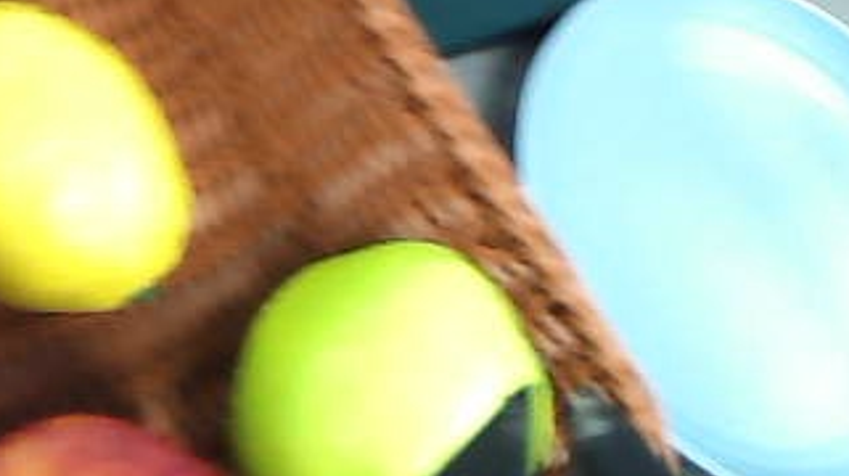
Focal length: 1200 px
Q: Should the TCP slide left or right to align with the lemon seen at column 33, row 144?
A: left
Q: If the gripper moves 2.1 inches in the direction it points, is it still short of the lemon seen at column 33, row 144, or not? Write 1 for yes and 0 for no.
A: 1
